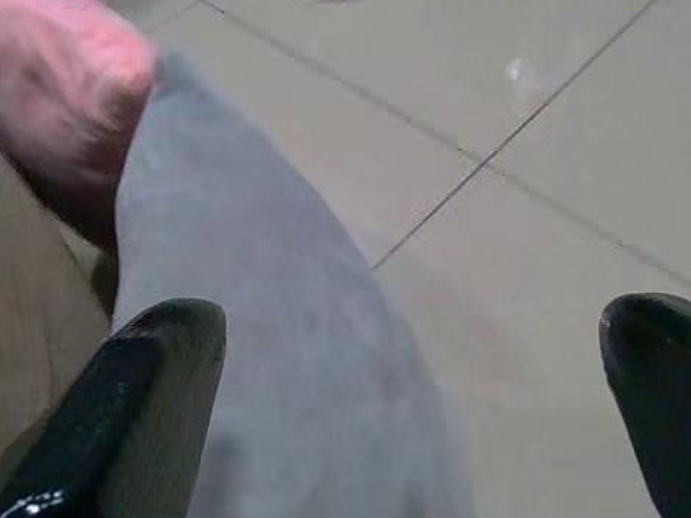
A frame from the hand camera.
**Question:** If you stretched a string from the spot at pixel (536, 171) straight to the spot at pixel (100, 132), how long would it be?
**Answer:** Around 0.524 m.

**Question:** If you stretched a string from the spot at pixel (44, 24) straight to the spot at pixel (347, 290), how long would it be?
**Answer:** Around 0.224 m.

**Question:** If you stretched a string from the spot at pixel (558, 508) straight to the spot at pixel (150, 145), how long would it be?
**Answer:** Around 0.432 m.

